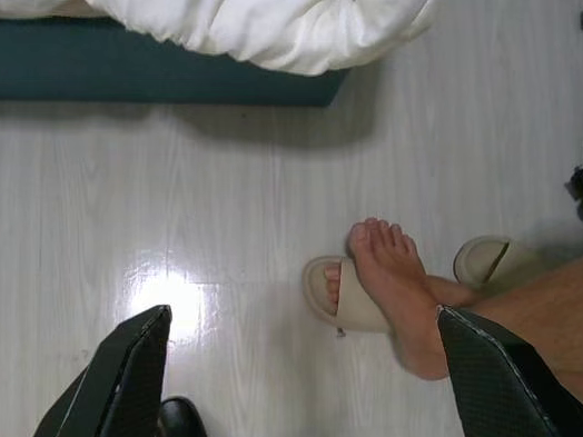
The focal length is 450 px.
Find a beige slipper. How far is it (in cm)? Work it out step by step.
Pixel: (358, 314)
Opposite edges: (316, 258), (357, 329)
Size in the image = √((357 − 316)² + (329 − 258)²) = 82 px
Real size ≈ 11.8 cm
Distance = focal length × real size / size in the image = 450 × 11.8 / 82 = 64.8 cm
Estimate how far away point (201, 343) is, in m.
0.661
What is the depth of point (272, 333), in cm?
67.5
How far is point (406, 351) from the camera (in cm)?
59.7
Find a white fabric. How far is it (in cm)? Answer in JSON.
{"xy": [292, 36], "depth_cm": 37.4}
